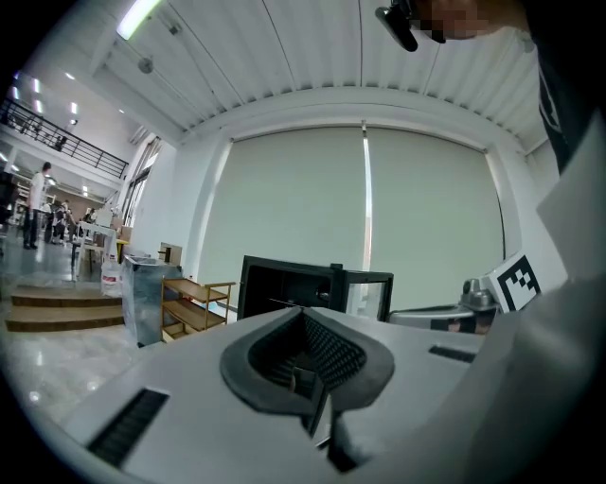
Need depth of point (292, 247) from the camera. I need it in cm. Estimated at 126.5 cm.
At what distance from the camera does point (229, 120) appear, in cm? 151.9 cm from the camera.
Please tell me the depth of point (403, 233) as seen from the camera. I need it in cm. I'd estimate 105.2 cm.
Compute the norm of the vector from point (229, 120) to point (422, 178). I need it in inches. I get 96.7 in.
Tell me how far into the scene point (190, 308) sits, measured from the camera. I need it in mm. About 1092 mm from the camera.
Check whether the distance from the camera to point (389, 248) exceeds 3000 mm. no
